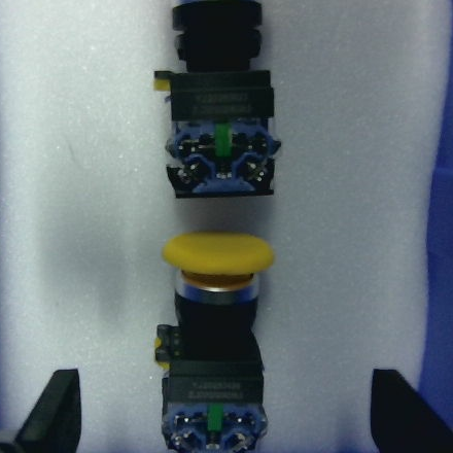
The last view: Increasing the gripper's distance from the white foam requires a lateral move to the right.
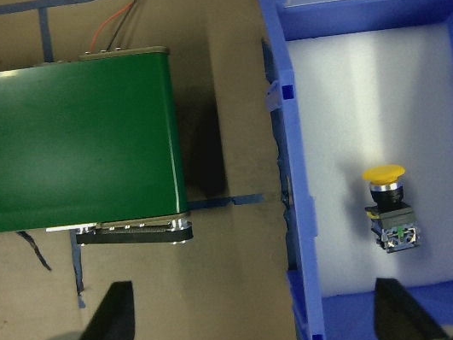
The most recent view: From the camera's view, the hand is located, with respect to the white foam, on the left.
